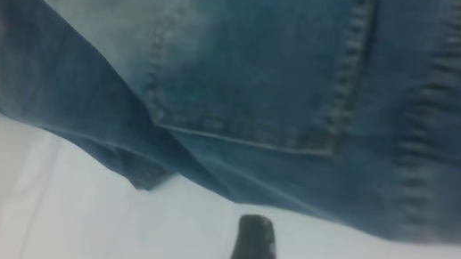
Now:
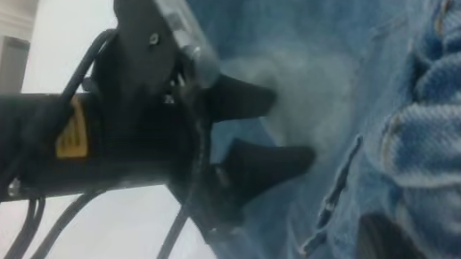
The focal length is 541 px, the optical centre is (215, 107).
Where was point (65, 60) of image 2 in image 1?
out of view
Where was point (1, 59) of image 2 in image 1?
out of view
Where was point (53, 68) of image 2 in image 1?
out of view
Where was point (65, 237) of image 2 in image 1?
out of view
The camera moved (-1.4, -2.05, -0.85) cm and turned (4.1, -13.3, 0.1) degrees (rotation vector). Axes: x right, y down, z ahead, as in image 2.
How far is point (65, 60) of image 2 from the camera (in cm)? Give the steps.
Match in image 1: out of view, so can't triangulate
Depth ≈ 81.7 cm
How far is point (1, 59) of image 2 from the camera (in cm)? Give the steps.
Match in image 1: out of view, so can't triangulate
Depth ≈ 169.4 cm
